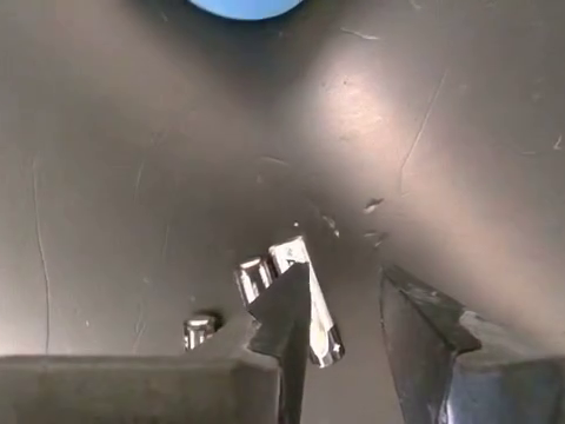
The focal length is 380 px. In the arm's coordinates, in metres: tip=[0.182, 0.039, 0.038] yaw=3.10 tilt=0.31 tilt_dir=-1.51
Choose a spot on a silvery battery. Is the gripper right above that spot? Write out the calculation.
Silvery battery: at (288, 253)
Going straight down, the gripper lands at: (336, 255)
Offset right in the picture ~ -0.018 m
Offset up in the picture ~ 0.000 m
Picture right, in the arm's axes = (cos(yaw), sin(yaw)) = (cos(3.10), sin(3.10)) = (-0.999, 0.042)
Picture up, in the arm's axes = (-sin(yaw), cos(yaw)) = (-0.042, -0.999)
Move = offset right * picture right + offset up * picture up = -0.018 * (-0.999, 0.042) + 0.000 * (-0.042, -0.999) = (0.018, -0.001) m
Target = tip + move = (0.182, 0.039) + (0.018, -0.001) = (0.200, 0.038) m
Length of the move = sqrt(0.018**2 + (-0.001)**2) = 0.018 m
Lined up (within 0.02 m)? 0.018 < 0.02, so yes
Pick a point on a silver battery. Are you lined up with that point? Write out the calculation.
Silver battery: at (199, 325)
Going straight down, the gripper lands at: (336, 255)
Offset right in the picture ~ -0.052 m
Offset up in the picture ~ -0.027 m
Picture right, in the arm's axes = (cos(yaw), sin(yaw)) = (cos(3.10), sin(3.10)) = (-0.999, 0.042)
Picture up, in the arm's axes = (-sin(yaw), cos(yaw)) = (-0.042, -0.999)
Move = offset right * picture right + offset up * picture up = -0.052 * (-0.999, 0.042) + (-0.027) * (-0.042, -0.999) = (0.053, 0.025) m
Target = tip + move = (0.182, 0.039) + (0.053, 0.025) = (0.235, 0.064) m
Length of the move = sqrt(0.053**2 + 0.025**2) = 0.059 m
Lined up (within 0.02 m)? 0.059 >= 0.02, so no
